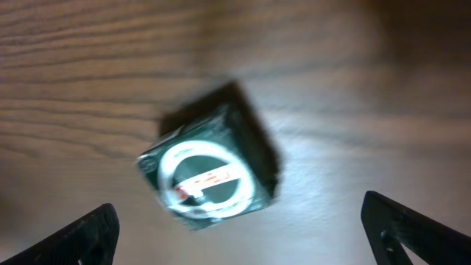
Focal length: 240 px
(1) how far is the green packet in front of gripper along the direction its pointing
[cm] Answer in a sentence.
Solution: Along where the gripper points, the separation between its tips and the green packet is 3.8 cm.
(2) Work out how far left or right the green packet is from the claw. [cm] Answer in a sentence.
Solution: Measured sideways from the fingers, the position of the green packet is 1.4 cm left.
